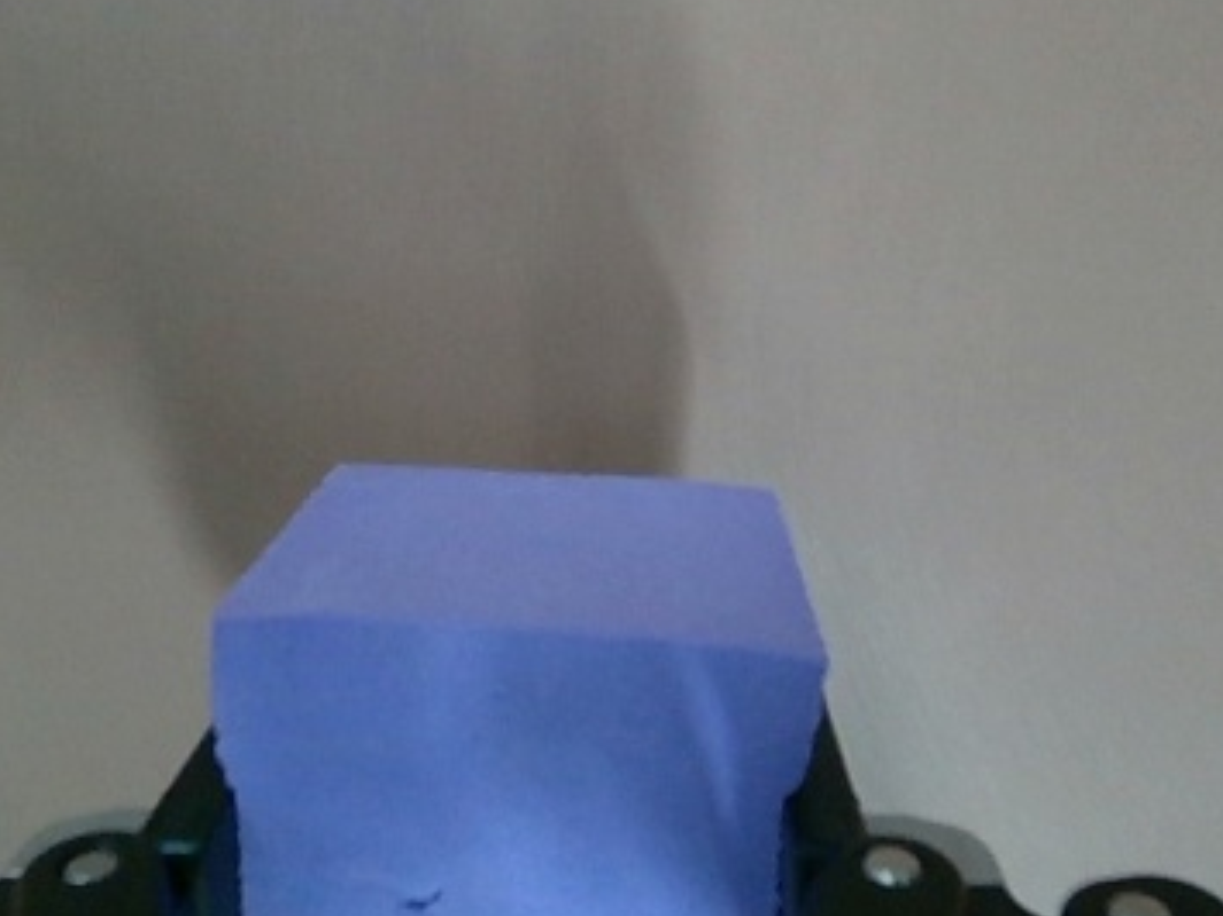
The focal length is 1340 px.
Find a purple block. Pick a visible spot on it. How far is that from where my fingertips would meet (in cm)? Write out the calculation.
Where the fingertips would meet: pixel (526, 794), depth ≈ 16.4 cm
Purple block: pixel (518, 704), depth ≈ 12.9 cm
Ahead = object depth - fingertip depth = 12.9 - 16.4 = -3.5 cm
Right of the fingertips ≈ 0.1 cm
Down from the fingertips ≈ -2.2 cm
Straight-line distance = √(ahead² + right² + down²) = √((-3.5)² + 0.1² + (-2.2)²) = 4.1 cm
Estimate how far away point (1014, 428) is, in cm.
21.7
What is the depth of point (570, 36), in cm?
20.0
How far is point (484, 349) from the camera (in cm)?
20.7
